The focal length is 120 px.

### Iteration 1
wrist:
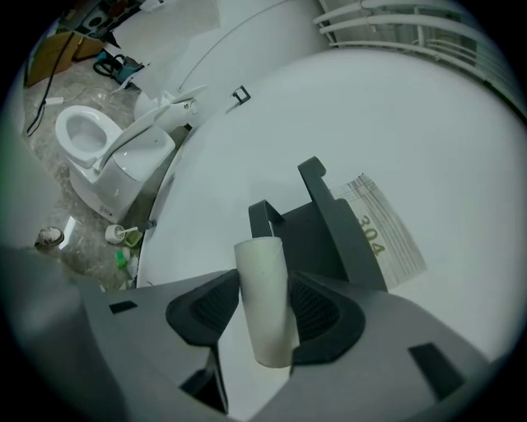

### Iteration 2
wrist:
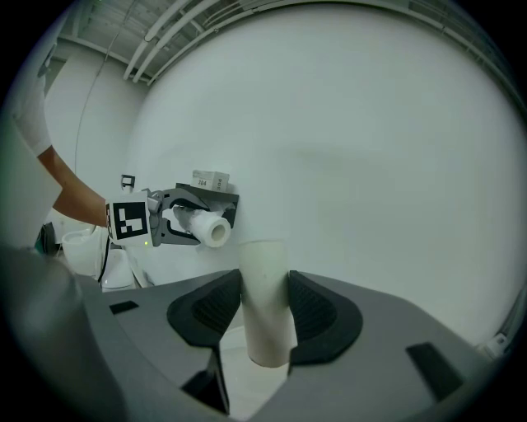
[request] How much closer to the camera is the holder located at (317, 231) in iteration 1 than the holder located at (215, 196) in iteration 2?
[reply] 0.095 m
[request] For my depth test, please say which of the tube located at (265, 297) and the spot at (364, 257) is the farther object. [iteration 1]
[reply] the tube located at (265, 297)
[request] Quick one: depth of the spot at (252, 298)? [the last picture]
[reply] approximately 0.096 m
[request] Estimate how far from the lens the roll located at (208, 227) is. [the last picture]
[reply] approximately 0.234 m
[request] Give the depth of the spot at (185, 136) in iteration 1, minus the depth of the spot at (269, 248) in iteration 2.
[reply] 1.427 m
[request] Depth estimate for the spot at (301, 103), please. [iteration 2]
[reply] approximately 0.255 m
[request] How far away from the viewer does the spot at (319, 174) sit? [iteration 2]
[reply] approximately 0.248 m
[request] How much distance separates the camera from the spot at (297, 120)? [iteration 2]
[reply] approximately 0.261 m
